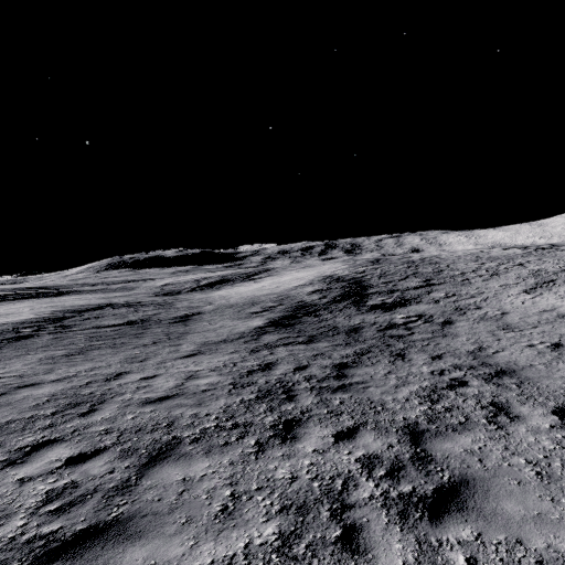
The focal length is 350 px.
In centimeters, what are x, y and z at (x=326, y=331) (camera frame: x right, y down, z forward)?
(186, 213, 1504)

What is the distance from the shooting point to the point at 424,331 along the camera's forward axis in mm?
14119

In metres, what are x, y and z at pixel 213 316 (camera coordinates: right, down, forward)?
(-3.82, 1.91, 19.65)

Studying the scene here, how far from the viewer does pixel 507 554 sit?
3.38 meters

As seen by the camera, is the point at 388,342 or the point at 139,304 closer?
the point at 388,342

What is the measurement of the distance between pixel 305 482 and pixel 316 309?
15320 millimetres

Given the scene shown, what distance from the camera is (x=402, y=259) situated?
42797mm

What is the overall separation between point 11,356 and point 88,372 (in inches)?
167

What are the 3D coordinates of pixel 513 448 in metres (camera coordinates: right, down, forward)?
(3.50, 2.53, 5.32)

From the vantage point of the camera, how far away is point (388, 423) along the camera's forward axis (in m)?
6.34

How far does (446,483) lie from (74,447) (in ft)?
18.4

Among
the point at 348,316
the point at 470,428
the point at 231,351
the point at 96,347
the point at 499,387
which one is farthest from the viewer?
the point at 348,316

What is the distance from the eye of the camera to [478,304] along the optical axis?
724 inches

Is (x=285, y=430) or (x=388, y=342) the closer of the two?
(x=285, y=430)

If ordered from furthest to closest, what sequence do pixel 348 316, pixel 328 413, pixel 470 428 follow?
1. pixel 348 316
2. pixel 328 413
3. pixel 470 428

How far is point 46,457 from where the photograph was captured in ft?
17.9

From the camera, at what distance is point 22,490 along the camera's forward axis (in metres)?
4.62

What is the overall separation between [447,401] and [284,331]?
8.61 m

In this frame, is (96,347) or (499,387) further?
(96,347)

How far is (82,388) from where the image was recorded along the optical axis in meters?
8.64

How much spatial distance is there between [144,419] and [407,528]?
4.94m

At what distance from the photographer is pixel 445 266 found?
106ft

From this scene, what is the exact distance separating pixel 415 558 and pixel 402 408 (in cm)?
378
